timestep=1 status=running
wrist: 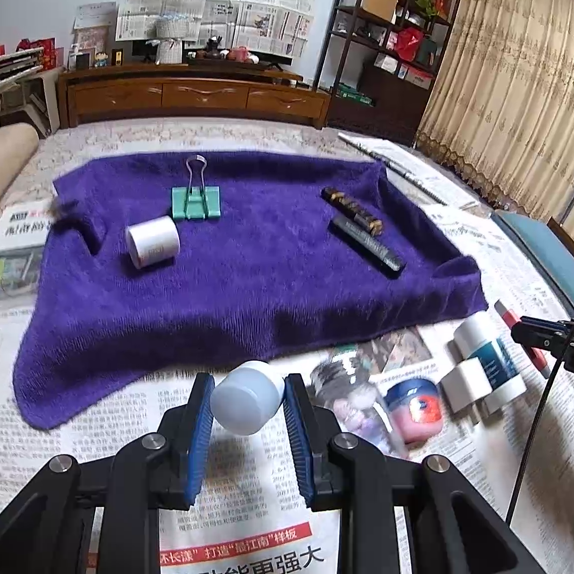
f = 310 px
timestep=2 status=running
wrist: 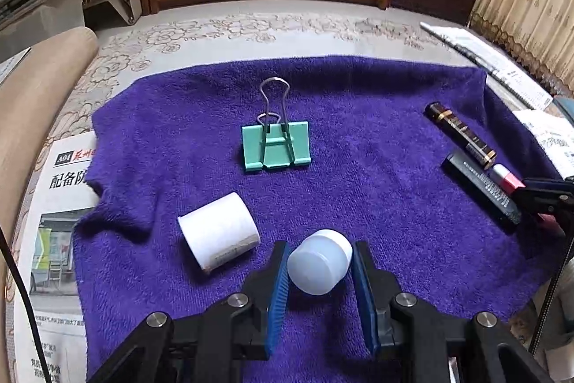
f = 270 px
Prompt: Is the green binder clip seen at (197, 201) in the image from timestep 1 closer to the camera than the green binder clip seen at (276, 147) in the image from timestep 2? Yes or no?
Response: no

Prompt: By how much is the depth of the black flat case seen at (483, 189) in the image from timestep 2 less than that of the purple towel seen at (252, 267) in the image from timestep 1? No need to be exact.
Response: 54 mm

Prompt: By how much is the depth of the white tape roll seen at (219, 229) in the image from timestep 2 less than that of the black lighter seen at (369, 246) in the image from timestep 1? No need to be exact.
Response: 144 mm

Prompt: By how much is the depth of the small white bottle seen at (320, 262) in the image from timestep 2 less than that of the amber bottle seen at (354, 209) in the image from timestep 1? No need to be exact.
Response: 193 mm

